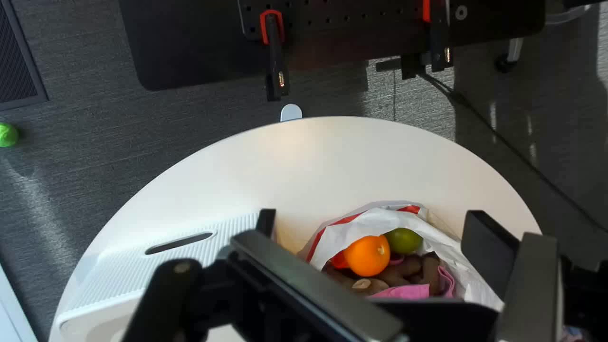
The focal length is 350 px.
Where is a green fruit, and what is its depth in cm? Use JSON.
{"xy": [404, 239], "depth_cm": 57.1}
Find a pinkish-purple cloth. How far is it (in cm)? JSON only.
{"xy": [406, 291], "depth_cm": 51.9}
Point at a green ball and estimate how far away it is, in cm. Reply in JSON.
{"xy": [9, 134], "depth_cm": 115.2}
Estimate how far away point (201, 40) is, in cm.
49.3
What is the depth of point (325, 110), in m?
1.334
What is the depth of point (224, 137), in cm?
133.6
